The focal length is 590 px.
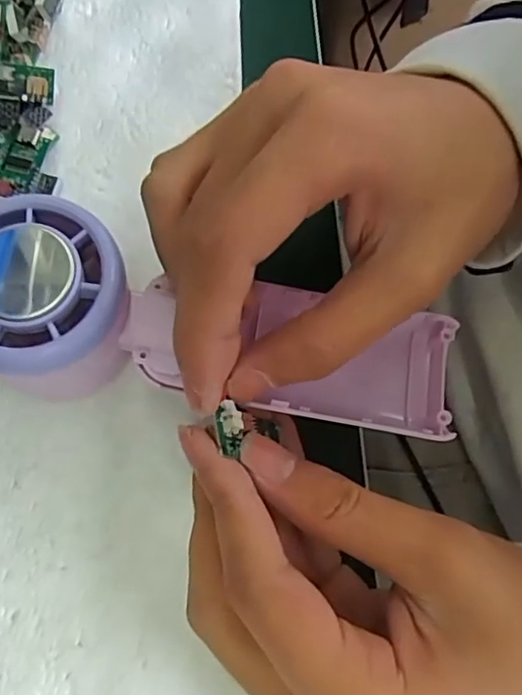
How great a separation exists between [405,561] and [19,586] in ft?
0.406

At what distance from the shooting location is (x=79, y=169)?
0.243m

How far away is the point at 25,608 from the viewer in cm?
19.4

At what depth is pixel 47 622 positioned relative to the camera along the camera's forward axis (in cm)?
19.3

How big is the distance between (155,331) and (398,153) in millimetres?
90

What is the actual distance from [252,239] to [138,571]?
12.2 cm

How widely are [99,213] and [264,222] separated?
0.115 m

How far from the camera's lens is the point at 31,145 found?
0.743 ft

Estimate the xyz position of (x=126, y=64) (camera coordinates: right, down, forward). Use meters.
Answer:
(-0.061, -0.129, 0.259)

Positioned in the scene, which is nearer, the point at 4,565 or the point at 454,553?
the point at 454,553

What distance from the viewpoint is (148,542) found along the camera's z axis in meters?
0.204

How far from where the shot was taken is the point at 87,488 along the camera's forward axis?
0.207 m

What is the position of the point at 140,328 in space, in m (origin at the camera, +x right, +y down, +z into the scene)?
(-0.039, -0.006, 0.190)

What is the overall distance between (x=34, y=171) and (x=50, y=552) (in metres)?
0.143

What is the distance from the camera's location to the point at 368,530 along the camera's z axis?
0.171 m

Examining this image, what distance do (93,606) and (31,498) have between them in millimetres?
41

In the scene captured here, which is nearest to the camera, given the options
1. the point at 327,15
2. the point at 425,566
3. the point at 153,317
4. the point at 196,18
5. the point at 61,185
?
the point at 425,566

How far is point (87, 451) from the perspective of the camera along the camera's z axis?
21.1 cm

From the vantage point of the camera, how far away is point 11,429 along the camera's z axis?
0.209m

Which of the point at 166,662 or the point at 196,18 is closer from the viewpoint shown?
the point at 166,662

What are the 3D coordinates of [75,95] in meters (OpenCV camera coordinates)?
(-0.083, -0.113, 0.252)

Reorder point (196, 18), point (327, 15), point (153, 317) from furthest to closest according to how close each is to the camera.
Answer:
point (327, 15)
point (196, 18)
point (153, 317)
